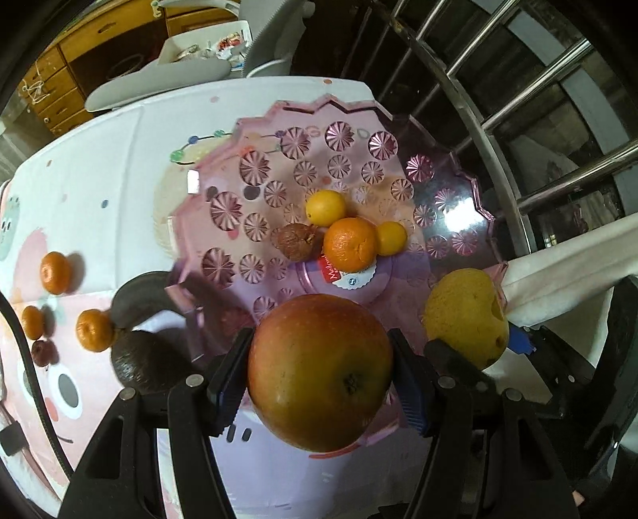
How far does the spot at pixel column 132, row 183 lie from the point of view of this shot? [centimetres] Digits only. 19.5
What's the z-distance of the spot at pixel column 514, row 244 from the camera? [centimetres] Digits only. 23.4
Which is nearer in depth, the spot at pixel column 283, row 150 or the spot at pixel column 259, row 337? spot at pixel column 259, row 337
Depth-wise, the spot at pixel column 294, row 129 or the spot at pixel column 431, row 215: which comes first? spot at pixel column 294, row 129
For this image, determine the depth of the spot at pixel column 243, row 449. [centimetres] Digits only. 17.7
